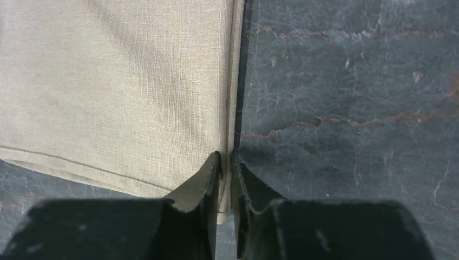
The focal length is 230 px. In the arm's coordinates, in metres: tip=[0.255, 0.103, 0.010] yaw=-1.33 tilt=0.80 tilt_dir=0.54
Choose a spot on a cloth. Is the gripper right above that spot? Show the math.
Cloth: pixel (118, 67)
Spot straight below the gripper: (228, 155)
Gap right in the picture ≈ -0.083 m
Gap up in the picture ≈ 0.061 m
Picture right, in the arm's axes = (cos(yaw), sin(yaw)) = (cos(-1.33), sin(-1.33)) = (0.238, -0.971)
Picture up, in the arm's axes = (-sin(yaw), cos(yaw)) = (0.971, 0.238)
Move = gap right × picture right + gap up × picture up = -0.083 × (0.238, -0.971) + 0.061 × (0.971, 0.238) = (0.039, 0.095) m
Goal = tip + move = (0.255, 0.103) + (0.039, 0.095) = (0.294, 0.198) m
Length of the move = √(0.039² + 0.095²) = 0.103 m
Lined up (within 0.02 m)? 0.103 ≥ 0.02, so no
